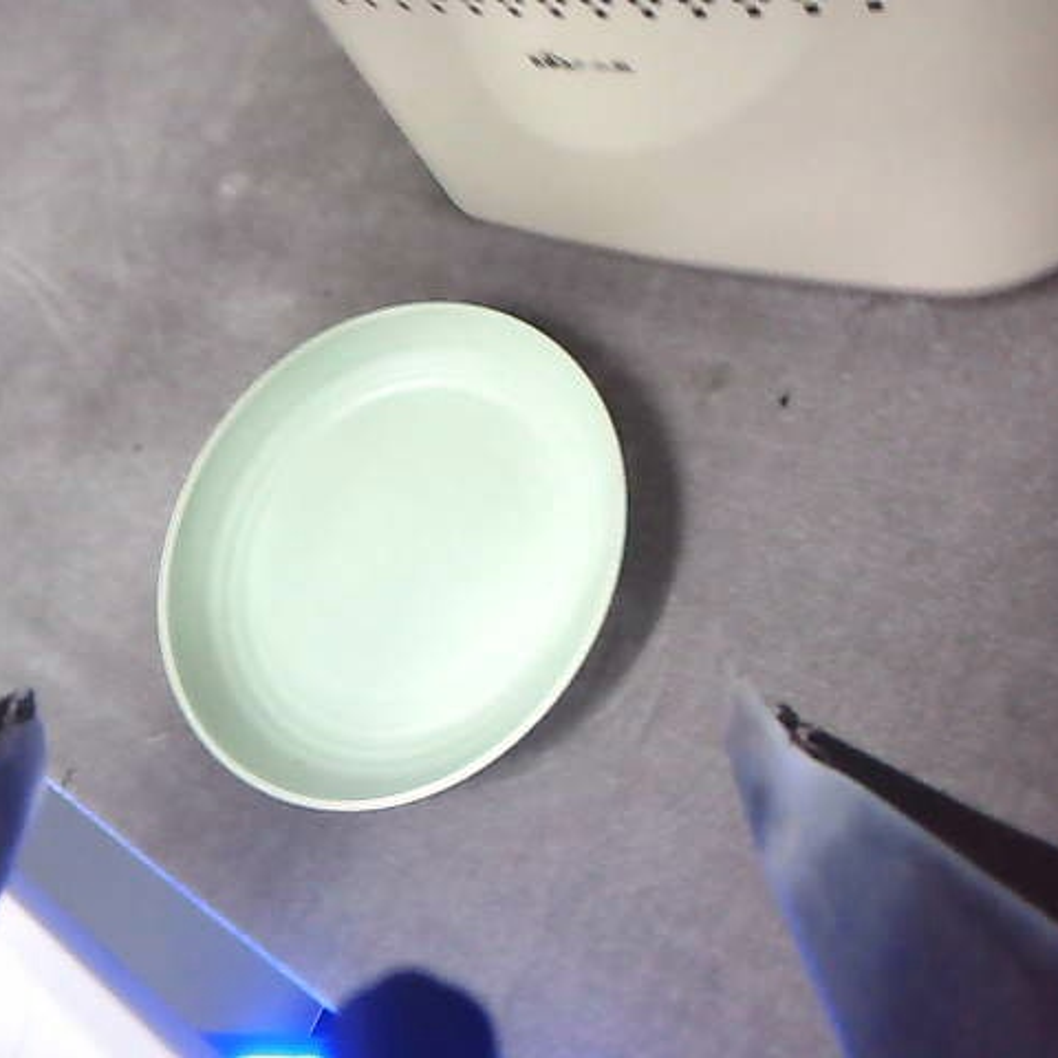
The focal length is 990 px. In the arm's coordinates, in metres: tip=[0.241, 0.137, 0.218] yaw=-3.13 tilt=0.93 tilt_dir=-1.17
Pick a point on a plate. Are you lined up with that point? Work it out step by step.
Plate: pixel (400, 554)
Where the gripper would land if it went straight down: (698, 890)
Gap right in the image ~ -0.094 m
Gap up in the image ~ 0.125 m
Image right, in the arm's axes = (cos(yaw), sin(yaw)) = (cos(-3.13), sin(-3.13)) = (-1.000, -0.012)
Image up, in the arm's axes = (-sin(yaw), cos(yaw)) = (0.012, -1.000)
Move = gap right * image right + gap up * image up = -0.094 * (-1.000, -0.012) + 0.125 * (0.012, -1.000) = (0.096, -0.124) m
Target = tip + move = (0.241, 0.137) + (0.096, -0.124) = (0.337, 0.013) m
Distance to move = sqrt(0.096**2 + (-0.124)**2) = 0.157 m
Lined up (within 0.02 m)? 0.157 >= 0.02, so no
